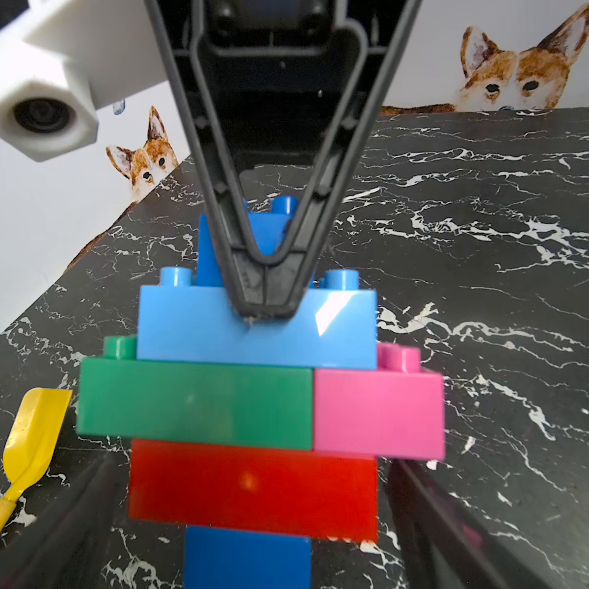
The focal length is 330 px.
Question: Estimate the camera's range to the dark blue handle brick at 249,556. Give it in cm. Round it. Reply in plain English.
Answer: The picture puts the dark blue handle brick at 249,556 at a depth of 9 centimeters.

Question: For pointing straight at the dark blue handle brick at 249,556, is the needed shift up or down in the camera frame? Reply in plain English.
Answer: In image space, the end effector points at the dark blue handle brick at 249,556 after moving down.

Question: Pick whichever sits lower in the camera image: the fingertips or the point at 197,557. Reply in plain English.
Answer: In the camera image, the point at 197,557 appears lower than the fingertips.

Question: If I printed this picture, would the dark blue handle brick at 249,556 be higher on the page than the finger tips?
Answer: No.

